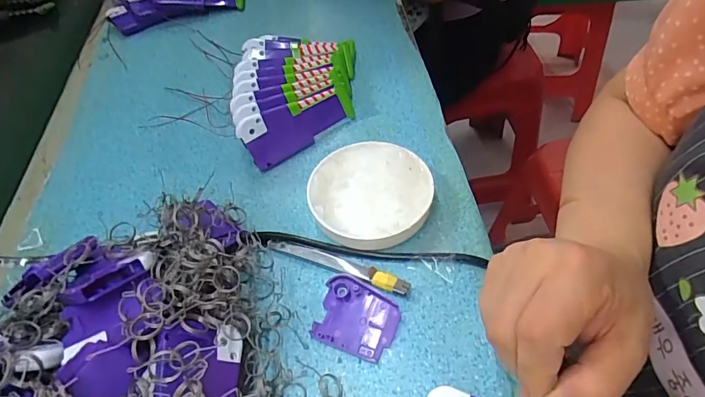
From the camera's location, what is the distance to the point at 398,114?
465 millimetres

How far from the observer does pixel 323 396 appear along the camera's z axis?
0.981 ft

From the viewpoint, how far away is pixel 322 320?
1.100 ft

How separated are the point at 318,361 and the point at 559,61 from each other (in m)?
1.633

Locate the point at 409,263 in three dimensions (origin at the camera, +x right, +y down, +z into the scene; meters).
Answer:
(0.046, 0.053, 0.350)

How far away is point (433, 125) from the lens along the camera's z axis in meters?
0.447

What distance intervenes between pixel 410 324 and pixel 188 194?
0.816ft

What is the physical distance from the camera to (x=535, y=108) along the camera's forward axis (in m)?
1.040

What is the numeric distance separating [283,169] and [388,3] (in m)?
0.312

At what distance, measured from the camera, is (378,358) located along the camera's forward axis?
12.33 inches

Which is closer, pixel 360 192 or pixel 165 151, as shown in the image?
pixel 360 192

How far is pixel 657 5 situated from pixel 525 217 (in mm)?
763

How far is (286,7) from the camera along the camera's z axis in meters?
0.629

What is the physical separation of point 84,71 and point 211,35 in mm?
163

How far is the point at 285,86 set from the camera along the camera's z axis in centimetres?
44.6

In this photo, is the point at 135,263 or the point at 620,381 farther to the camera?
the point at 135,263

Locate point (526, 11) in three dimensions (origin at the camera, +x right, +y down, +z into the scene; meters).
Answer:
(0.331, -0.354, 0.805)

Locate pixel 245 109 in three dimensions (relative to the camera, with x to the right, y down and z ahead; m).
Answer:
(-0.102, -0.085, 0.421)

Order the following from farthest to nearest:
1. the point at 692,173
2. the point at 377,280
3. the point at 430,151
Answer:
the point at 430,151 > the point at 377,280 > the point at 692,173

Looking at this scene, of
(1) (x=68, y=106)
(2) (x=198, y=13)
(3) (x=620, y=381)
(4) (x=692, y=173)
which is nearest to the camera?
(3) (x=620, y=381)

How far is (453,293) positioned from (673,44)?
0.227 metres

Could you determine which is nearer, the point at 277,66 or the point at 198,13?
the point at 277,66

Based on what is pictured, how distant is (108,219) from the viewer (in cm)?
41.9
